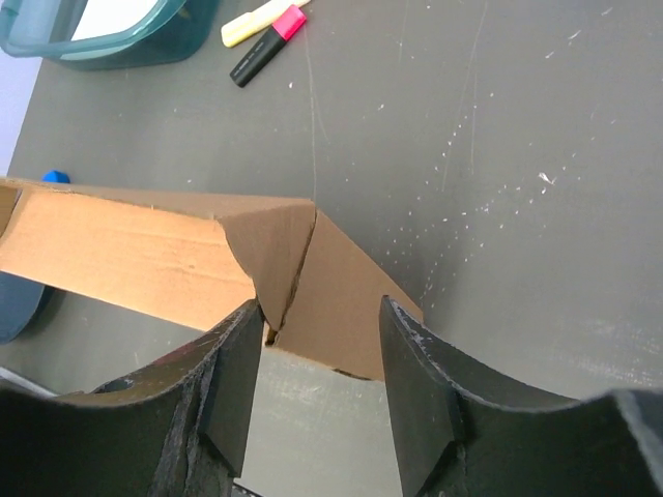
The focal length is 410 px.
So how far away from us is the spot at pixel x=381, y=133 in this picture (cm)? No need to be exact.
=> 38 centimeters.
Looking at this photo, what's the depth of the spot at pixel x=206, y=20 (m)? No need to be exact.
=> Approximately 0.50 meters.
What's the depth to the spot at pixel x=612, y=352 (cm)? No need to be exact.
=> 27 centimeters, roughly.
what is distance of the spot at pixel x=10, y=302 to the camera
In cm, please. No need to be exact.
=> 55 centimeters, roughly.
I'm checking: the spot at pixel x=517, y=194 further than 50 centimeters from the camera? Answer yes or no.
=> No
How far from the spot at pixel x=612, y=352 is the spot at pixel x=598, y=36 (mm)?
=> Close to 243 millimeters.
